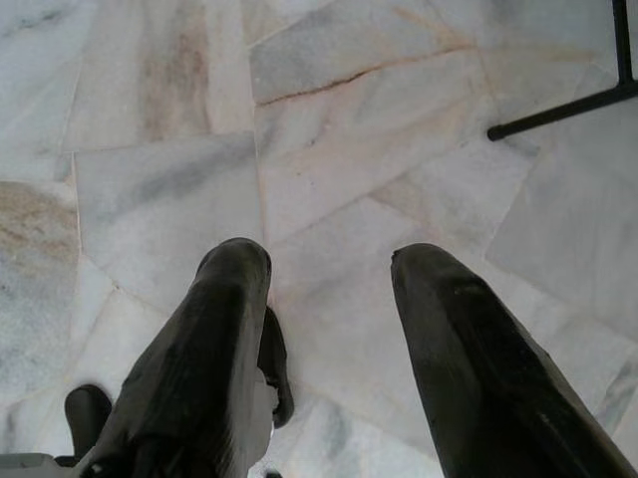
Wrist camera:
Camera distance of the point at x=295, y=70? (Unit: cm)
67.9

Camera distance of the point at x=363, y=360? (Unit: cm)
64.8

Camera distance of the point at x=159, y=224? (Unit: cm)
66.6

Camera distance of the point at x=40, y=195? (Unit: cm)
67.1

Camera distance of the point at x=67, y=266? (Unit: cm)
66.4

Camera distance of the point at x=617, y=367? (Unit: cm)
65.4

